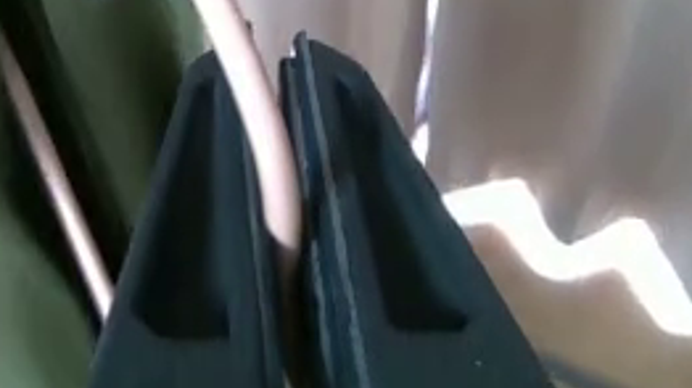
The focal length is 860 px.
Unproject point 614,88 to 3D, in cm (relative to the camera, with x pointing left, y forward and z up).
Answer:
(-29.1, 99.8, 11.8)

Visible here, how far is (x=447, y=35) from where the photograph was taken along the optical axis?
1014 mm

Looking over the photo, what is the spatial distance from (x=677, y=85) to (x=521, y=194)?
0.978 ft

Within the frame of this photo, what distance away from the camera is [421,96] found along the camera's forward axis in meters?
1.14

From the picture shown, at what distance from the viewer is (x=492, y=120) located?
112.5 centimetres

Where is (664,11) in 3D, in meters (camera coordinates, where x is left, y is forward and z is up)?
(-0.304, 0.875, 0.178)

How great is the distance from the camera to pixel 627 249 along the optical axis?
1.18 m

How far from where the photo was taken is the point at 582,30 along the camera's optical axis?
0.94 m

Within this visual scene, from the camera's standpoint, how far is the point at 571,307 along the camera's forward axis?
1.15 m

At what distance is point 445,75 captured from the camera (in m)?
1.08

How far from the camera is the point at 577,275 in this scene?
3.835 feet

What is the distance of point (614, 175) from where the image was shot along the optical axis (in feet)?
3.72

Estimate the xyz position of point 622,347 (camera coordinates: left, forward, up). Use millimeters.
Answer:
(-325, 1123, -180)
